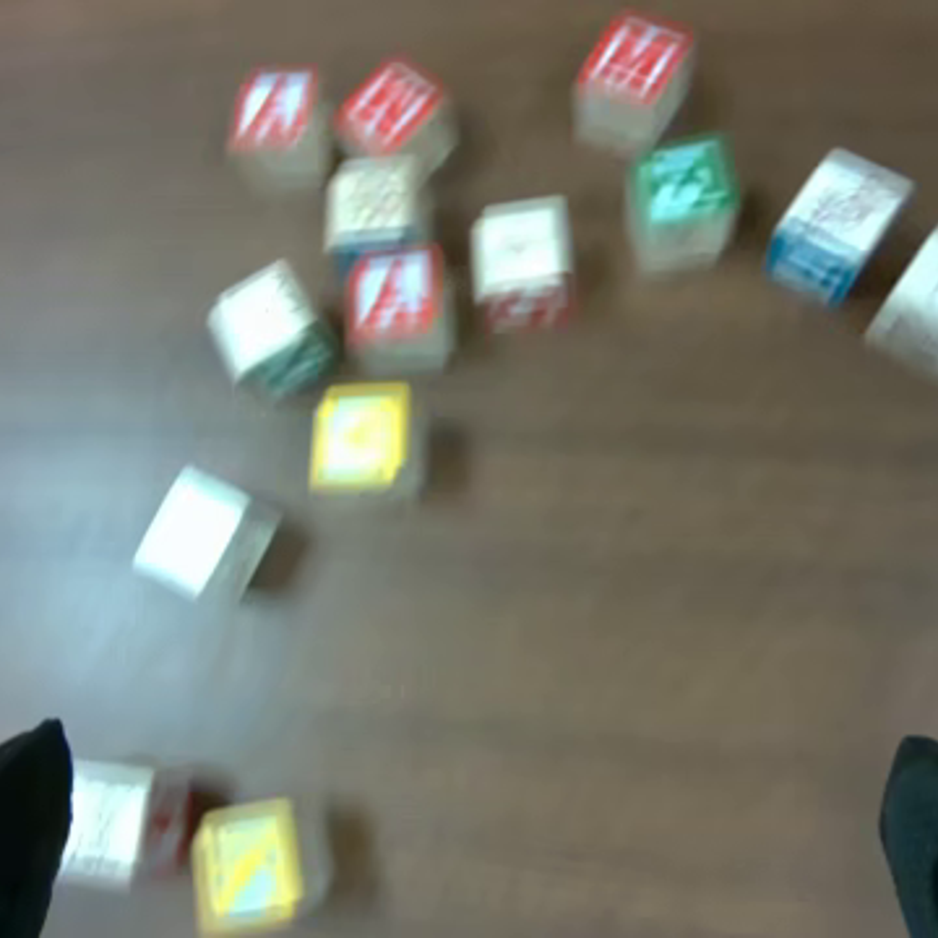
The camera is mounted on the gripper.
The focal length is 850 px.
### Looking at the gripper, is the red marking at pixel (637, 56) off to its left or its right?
Right

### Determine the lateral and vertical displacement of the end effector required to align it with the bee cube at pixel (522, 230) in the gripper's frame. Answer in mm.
14 mm to the right, 24 mm up

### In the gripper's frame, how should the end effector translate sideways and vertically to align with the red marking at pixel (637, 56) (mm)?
56 mm to the right, 80 mm up

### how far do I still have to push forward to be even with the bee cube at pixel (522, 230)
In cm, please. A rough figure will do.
23 cm

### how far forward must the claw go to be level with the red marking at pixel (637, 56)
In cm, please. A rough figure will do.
27 cm

